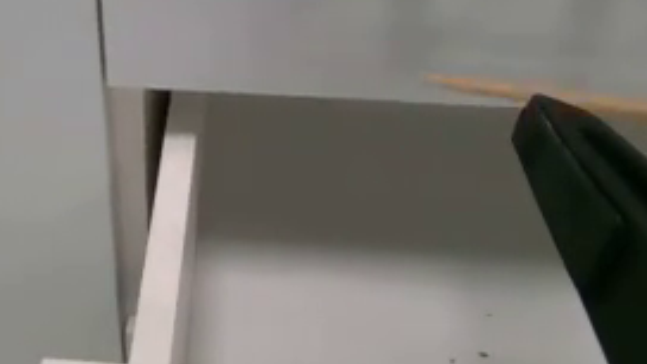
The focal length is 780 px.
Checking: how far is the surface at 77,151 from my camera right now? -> It's 16.4in away.
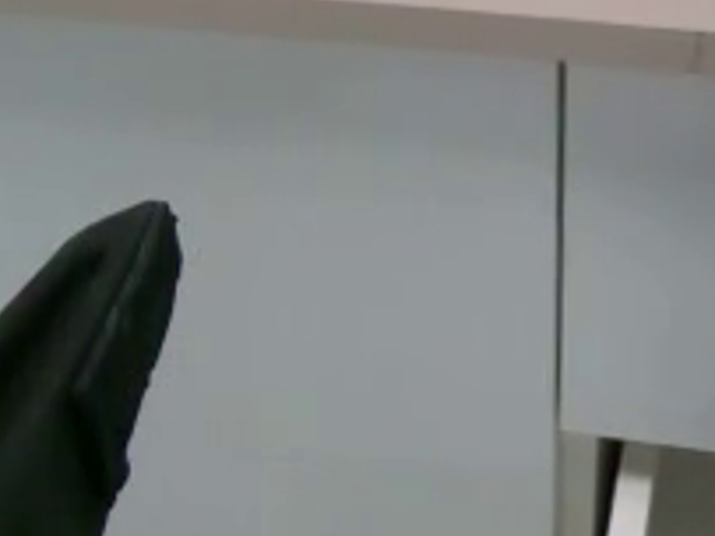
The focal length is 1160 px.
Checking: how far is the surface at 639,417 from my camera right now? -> It's 20.5in away.
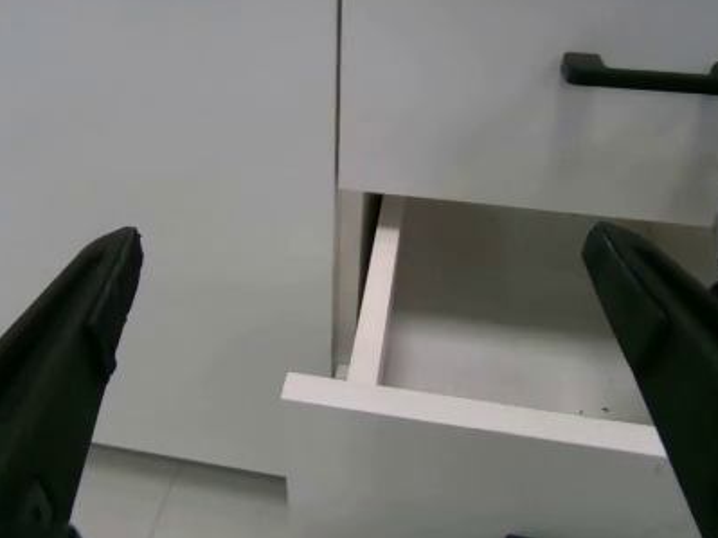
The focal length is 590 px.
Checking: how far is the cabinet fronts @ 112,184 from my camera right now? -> It's 17.4in away.
